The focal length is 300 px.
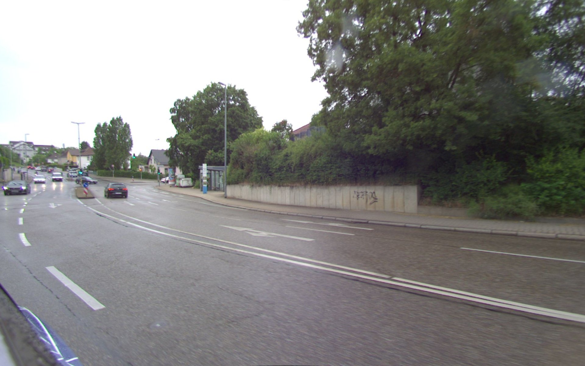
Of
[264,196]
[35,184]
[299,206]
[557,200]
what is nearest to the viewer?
[557,200]

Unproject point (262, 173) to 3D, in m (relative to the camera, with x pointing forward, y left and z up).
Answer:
(22.60, 1.92, 0.65)

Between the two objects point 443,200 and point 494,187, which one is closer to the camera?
point 494,187

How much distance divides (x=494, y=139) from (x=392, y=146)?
4.36 metres

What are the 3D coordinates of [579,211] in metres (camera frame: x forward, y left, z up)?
(9.54, -9.16, -0.91)

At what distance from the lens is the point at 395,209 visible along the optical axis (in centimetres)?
1405

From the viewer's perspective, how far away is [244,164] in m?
26.0

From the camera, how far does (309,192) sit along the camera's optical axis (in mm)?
18269

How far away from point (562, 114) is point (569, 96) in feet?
2.05

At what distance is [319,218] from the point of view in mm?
14488

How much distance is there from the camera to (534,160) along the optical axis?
11656 millimetres

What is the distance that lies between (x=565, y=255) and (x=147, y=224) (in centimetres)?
1456

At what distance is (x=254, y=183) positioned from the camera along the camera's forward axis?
78.0 feet

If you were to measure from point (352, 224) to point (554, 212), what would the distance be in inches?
259

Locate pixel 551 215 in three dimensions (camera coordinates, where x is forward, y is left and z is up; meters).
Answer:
(9.99, -8.66, -1.07)

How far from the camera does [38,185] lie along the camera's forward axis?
201 feet

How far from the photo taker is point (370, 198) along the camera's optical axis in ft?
49.2

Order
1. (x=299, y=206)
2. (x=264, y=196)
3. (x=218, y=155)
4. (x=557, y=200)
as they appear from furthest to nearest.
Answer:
1. (x=218, y=155)
2. (x=264, y=196)
3. (x=299, y=206)
4. (x=557, y=200)

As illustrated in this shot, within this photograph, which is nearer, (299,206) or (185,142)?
(299,206)

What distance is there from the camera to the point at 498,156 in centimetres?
1205

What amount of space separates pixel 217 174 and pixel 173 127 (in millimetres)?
23305

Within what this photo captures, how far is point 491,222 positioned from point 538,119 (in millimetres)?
3741
